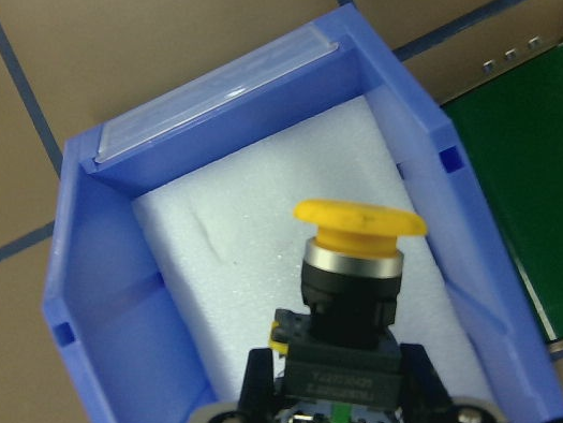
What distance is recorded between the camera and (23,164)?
374 mm

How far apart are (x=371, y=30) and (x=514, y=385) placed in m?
0.201

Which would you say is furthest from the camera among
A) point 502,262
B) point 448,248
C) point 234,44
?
point 234,44

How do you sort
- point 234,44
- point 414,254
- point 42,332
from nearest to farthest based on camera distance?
point 414,254 → point 234,44 → point 42,332

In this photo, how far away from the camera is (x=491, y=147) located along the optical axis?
0.903ft

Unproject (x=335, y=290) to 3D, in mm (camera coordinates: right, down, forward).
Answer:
(16, 23, 146)

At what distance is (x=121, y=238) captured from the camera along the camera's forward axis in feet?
1.025

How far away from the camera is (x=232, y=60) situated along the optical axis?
14.02 inches

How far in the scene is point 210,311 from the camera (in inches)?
13.17

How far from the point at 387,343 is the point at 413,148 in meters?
0.133

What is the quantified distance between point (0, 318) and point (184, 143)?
214 millimetres

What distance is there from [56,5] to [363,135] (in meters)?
0.243

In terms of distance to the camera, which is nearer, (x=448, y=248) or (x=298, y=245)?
(x=448, y=248)

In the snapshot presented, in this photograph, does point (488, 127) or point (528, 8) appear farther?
point (528, 8)

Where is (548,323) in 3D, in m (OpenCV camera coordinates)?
(0.152, 0.064, 0.280)

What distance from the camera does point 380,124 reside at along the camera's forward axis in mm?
311

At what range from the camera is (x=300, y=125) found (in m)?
0.328

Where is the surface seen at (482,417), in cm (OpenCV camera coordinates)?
(4.5, 4.6, 11.1)

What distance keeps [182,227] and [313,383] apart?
0.703 feet

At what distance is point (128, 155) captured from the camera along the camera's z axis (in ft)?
0.966

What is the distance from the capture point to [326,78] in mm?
290

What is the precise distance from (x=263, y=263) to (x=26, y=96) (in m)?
0.217
